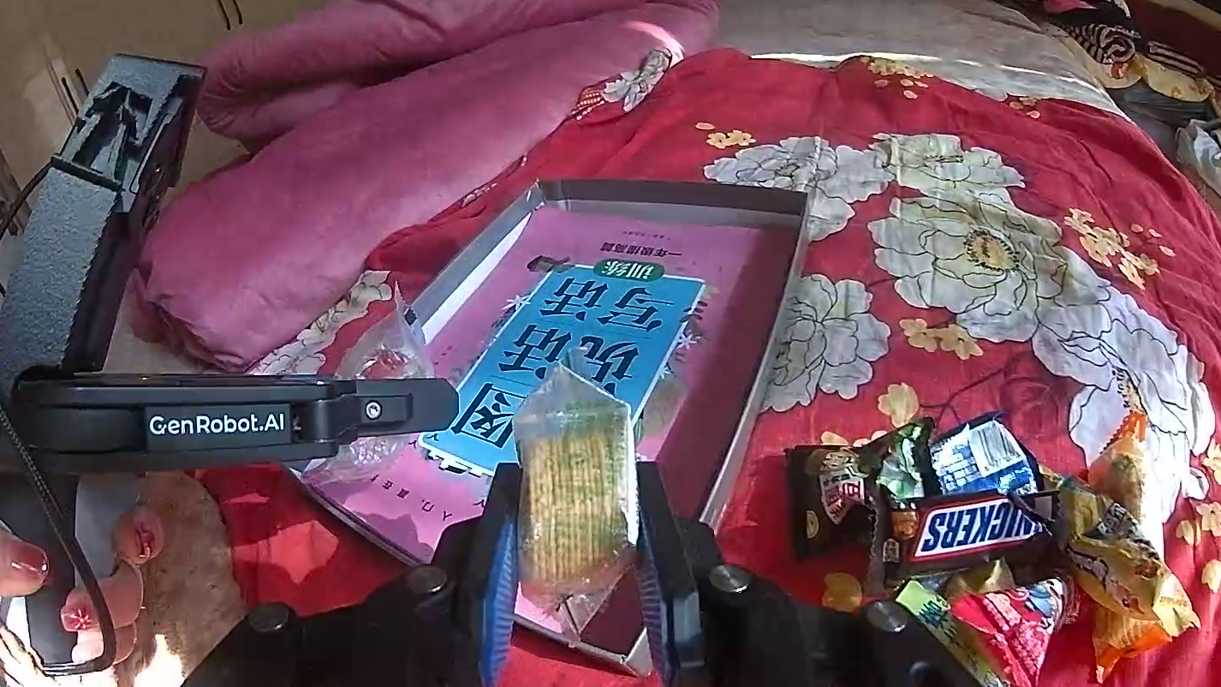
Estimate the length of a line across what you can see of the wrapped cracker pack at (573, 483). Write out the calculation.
Physical size: about 2.3 cm
Endpoints: (522, 486), (636, 481)
Apparent size = sqrt((636 - 522)^2 + (486 - 481)^2) = 114 px
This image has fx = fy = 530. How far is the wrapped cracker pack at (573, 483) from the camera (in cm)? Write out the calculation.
Depth = focal length * physical size / apparent size = 530 * 2.3 / 114 = 10.7 cm
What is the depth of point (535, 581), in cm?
9.7
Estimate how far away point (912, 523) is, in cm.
14.7
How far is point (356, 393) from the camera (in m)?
0.149
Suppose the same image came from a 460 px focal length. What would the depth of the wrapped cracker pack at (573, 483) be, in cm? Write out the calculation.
Depth = focal length * physical size / apparent size = 460 * 2.3 / 114 = 9.3 cm
